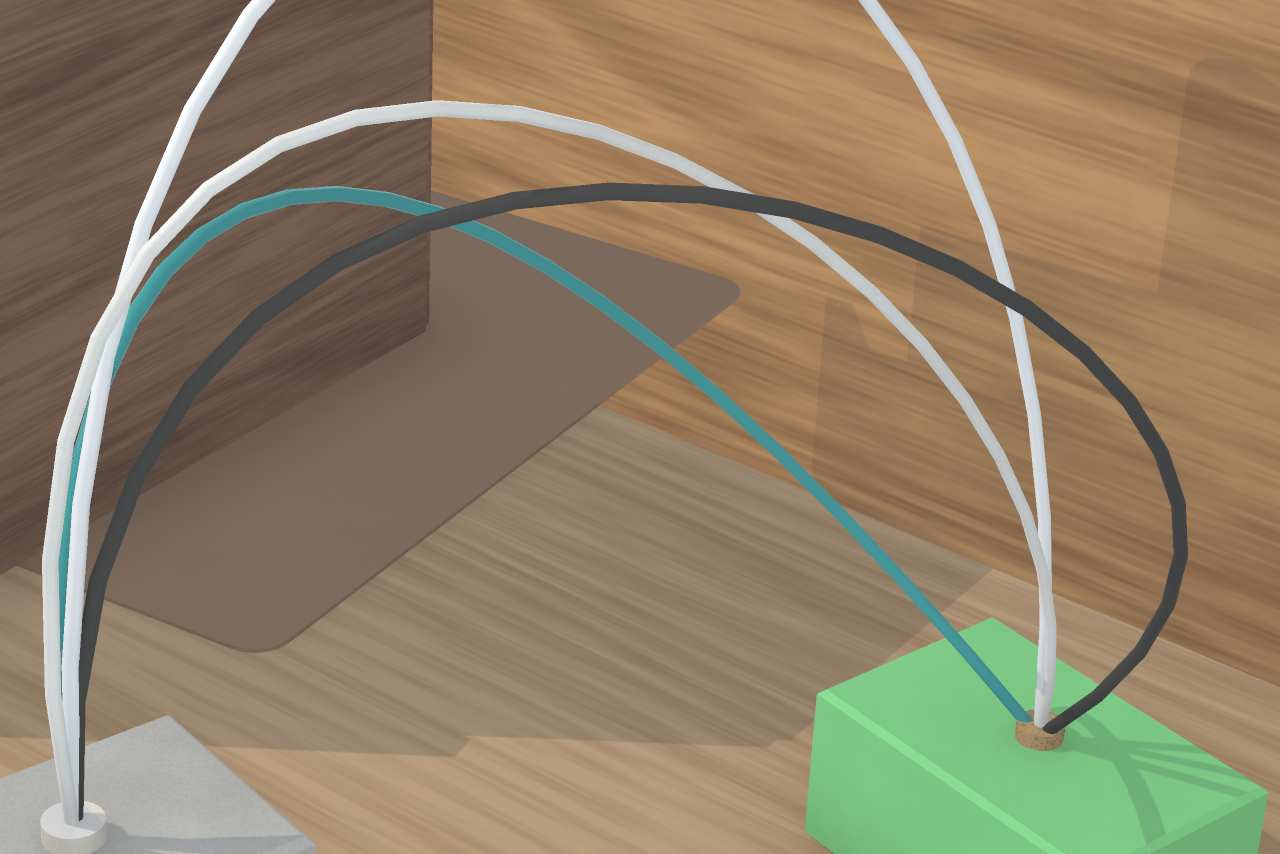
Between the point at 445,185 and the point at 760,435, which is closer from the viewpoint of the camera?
the point at 760,435

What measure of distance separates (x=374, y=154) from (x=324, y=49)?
60 millimetres

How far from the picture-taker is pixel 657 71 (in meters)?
1.588

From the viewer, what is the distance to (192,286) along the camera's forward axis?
1.113 meters

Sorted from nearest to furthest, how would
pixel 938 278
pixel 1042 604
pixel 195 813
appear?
pixel 195 813 < pixel 1042 604 < pixel 938 278

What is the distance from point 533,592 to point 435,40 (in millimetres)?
658

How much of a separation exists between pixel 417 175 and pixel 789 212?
54.8 centimetres

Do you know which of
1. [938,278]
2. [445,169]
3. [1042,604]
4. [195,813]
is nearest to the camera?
[195,813]

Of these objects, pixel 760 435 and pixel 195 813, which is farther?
pixel 760 435

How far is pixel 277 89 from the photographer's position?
1.118m

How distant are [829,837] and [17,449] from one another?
31.8cm

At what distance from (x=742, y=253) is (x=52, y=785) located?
3.050ft

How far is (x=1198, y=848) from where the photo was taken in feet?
2.923

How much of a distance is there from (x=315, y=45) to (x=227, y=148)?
2.17 inches

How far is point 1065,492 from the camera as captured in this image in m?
1.524

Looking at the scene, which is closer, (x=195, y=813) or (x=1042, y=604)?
(x=195, y=813)

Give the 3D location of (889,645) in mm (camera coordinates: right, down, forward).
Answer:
(86, 76, 1063)

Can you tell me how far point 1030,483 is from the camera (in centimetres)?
153.5

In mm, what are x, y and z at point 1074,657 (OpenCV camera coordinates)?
(150, 80, 1062)

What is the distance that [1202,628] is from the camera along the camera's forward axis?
59.14 inches

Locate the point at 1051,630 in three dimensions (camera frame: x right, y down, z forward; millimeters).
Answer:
(119, 59, 888)

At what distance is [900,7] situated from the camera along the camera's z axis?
1.478m

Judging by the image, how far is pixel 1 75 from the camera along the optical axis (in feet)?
3.267
